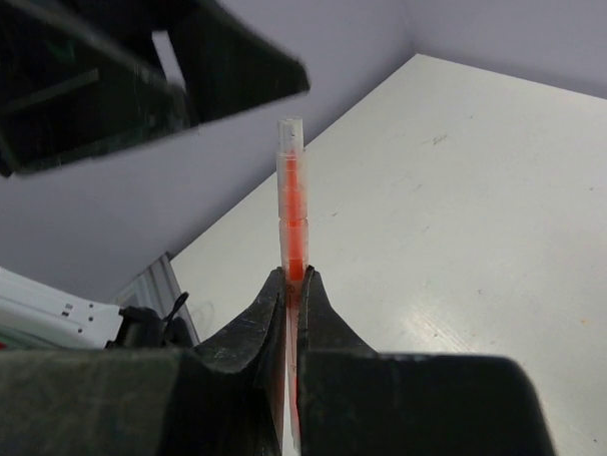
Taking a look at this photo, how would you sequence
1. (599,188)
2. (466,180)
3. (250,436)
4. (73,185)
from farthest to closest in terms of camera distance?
(73,185), (466,180), (599,188), (250,436)

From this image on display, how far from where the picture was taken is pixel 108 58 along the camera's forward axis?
0.124 m

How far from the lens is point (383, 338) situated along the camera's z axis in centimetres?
50.1

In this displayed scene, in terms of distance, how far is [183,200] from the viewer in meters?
0.813

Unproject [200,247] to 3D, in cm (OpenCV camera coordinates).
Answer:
(-21.0, 3.9, 81.1)

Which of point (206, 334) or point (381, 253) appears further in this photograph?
point (206, 334)

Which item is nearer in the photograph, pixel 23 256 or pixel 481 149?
pixel 481 149

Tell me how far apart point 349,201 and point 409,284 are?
205 mm

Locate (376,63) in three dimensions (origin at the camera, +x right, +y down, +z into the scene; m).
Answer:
(0.160, -0.362, 0.864)

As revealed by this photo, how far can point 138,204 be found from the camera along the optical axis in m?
0.774

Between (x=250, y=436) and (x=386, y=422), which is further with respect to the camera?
(x=250, y=436)

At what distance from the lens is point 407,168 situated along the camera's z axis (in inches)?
26.07

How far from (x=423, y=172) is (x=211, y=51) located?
509 mm

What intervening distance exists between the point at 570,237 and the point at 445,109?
337mm

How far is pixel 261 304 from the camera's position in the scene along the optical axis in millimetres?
106

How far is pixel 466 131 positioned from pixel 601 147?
0.193 meters

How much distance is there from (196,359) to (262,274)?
64.2 centimetres

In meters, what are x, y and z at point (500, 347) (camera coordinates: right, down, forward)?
(0.218, 0.132, 0.428)

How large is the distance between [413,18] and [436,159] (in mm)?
378

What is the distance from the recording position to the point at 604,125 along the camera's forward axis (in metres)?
0.530

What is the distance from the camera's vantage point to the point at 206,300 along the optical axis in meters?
0.705

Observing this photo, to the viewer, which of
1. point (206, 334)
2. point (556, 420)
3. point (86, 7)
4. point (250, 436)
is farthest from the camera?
point (206, 334)

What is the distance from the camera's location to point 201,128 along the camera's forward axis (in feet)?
2.492
